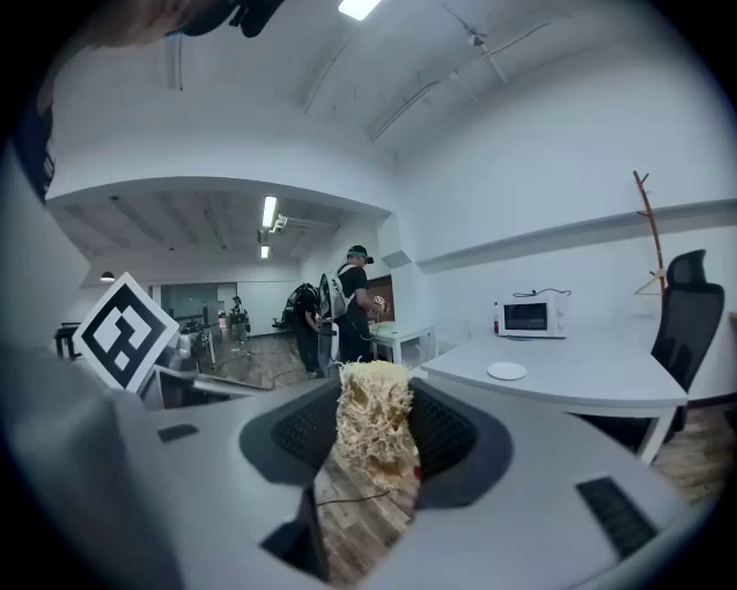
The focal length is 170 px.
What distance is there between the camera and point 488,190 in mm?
1200

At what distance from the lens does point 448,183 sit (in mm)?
1516

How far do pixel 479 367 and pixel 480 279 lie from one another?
1.15 meters

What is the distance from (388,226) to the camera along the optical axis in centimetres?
206.9

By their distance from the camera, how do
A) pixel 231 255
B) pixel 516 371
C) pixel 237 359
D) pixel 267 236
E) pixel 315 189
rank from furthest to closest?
pixel 231 255 > pixel 267 236 > pixel 237 359 > pixel 315 189 > pixel 516 371

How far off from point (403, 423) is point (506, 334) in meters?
1.21

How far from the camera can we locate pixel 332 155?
1.56 metres

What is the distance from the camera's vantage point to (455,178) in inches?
56.95

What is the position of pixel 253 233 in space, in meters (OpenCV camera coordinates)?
(-3.491, -1.877, 4.616)

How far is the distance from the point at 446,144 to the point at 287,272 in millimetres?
5881

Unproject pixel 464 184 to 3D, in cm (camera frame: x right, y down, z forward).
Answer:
(91.9, -106.8, 138.0)

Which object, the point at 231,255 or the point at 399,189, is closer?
the point at 399,189

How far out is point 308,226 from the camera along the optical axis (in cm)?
354.5

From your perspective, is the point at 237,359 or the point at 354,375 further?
the point at 237,359

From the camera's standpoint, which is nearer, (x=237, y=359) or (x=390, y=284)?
(x=390, y=284)

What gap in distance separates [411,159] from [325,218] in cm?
251.3

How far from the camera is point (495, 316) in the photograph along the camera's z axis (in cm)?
109.0

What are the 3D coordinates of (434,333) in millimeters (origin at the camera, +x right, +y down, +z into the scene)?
(647, 382, 1625)

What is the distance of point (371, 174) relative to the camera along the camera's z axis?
6.044 ft

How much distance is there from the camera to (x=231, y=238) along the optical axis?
4.75m

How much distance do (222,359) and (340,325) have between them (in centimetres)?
359.6

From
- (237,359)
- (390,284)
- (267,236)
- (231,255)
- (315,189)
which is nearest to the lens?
(315,189)

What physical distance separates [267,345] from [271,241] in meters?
3.13
